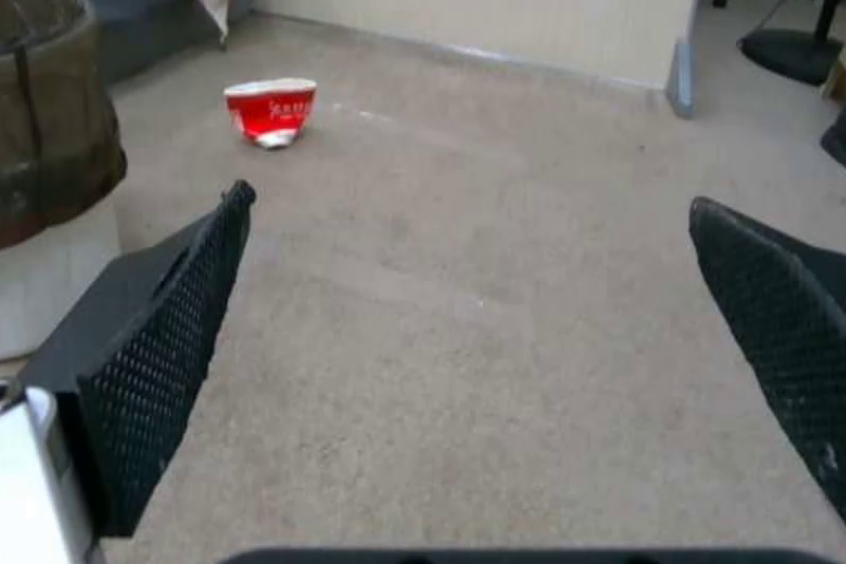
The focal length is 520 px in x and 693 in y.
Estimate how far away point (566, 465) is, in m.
0.495
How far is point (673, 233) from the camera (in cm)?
81.5
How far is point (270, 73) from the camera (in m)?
1.186
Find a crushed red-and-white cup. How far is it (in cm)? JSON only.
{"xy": [271, 109], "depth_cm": 91.7}
